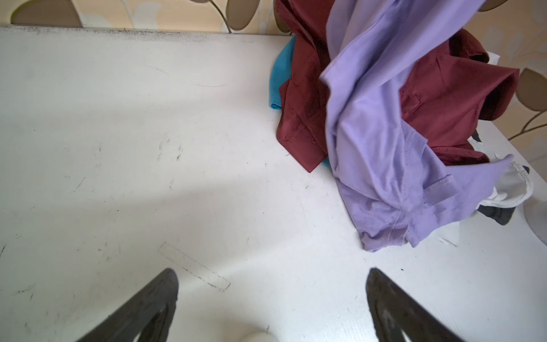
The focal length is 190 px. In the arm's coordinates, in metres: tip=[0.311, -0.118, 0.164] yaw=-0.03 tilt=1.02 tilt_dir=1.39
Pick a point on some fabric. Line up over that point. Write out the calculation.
Fabric: at (304, 14)
Where the gripper would land: (241, 287)
Gap right in the picture ≈ 0.071 m
Gap up in the picture ≈ 0.381 m
Picture right, in the arm's axes = (cos(yaw), sin(yaw)) = (cos(-0.03), sin(-0.03)) = (1.000, -0.030)
Picture up, in the arm's axes = (-sin(yaw), cos(yaw)) = (0.030, 1.000)
Move = gap right × picture right + gap up × picture up = 0.071 × (1.000, -0.030) + 0.381 × (0.030, 1.000) = (0.082, 0.379) m
Target = tip + move = (0.311, -0.118) + (0.082, 0.379) = (0.393, 0.261) m
Length of the move = √(0.082² + 0.379²) = 0.388 m
Already lined up (within 0.02 m)? 0.388 ≥ 0.02, so no
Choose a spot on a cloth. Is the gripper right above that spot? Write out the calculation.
Cloth: at (405, 195)
Where the gripper would land: (241, 287)
Gap right in the picture ≈ 0.220 m
Gap up in the picture ≈ 0.104 m
Picture right, in the arm's axes = (cos(yaw), sin(yaw)) = (cos(-0.03), sin(-0.03)) = (1.000, -0.030)
Picture up, in the arm's axes = (-sin(yaw), cos(yaw)) = (0.030, 1.000)
Move = gap right × picture right + gap up × picture up = 0.220 × (1.000, -0.030) + 0.104 × (0.030, 1.000) = (0.223, 0.097) m
Target = tip + move = (0.311, -0.118) + (0.223, 0.097) = (0.534, -0.021) m
Length of the move = √(0.223² + 0.097²) = 0.243 m
Lined up (within 0.02 m)? 0.243 ≥ 0.02, so no
